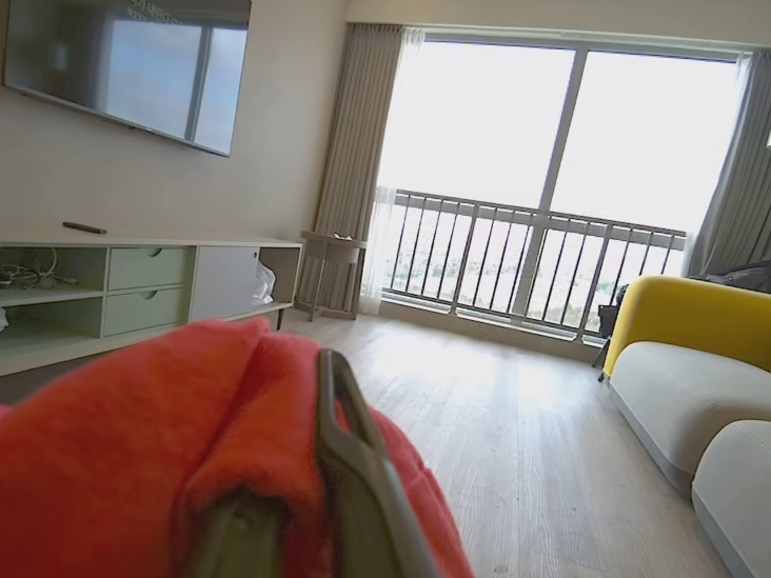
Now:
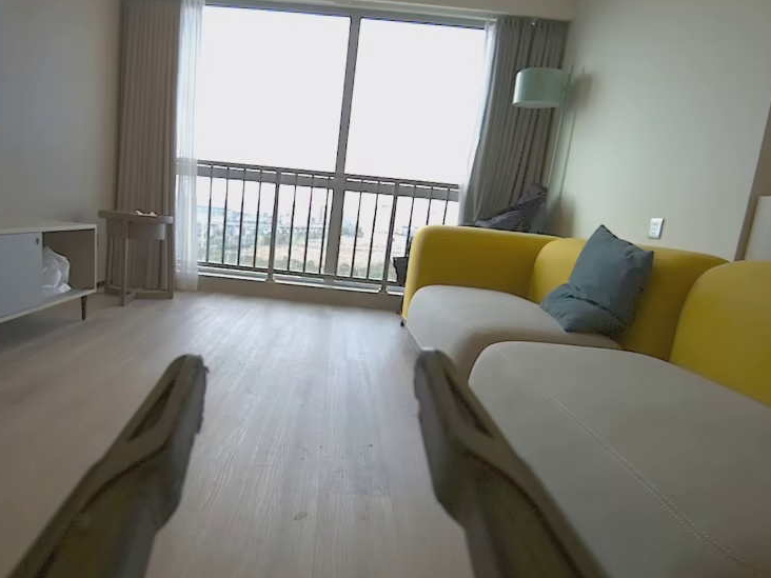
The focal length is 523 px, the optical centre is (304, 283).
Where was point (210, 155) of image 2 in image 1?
[407, 185]
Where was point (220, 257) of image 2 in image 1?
[405, 285]
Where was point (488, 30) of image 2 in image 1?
[741, 63]
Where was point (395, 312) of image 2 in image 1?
[592, 364]
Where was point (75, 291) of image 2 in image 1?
[275, 303]
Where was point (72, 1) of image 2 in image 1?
[300, 39]
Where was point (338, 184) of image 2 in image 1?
[541, 222]
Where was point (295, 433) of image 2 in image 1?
[489, 479]
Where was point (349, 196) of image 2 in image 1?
[551, 235]
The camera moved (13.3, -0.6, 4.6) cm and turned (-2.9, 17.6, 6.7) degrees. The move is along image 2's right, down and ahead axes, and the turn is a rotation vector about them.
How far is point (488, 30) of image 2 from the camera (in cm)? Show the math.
In image 1: (741, 63)
Lens distortion: too large to triangulate
Estimated depth ≈ 328.4 cm
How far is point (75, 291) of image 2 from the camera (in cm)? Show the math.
In image 1: (275, 303)
Lens distortion: small
With the camera's turn undone = (275, 303) rotated by (2.9, -17.6, -6.7) degrees = (107, 290)
Disparity in x = 107 - 75 = 32 px
Pixels from centre = 107 - 304 = -197 px
Depth = (focal length × move right - pixels from centre × move ahead) / disparity = (523 × 13.3 - (-197) × 4.6) / 32 = (6955.9 - (-906.2)) / 32 = 7862.1 / 32 = 245.7 cm
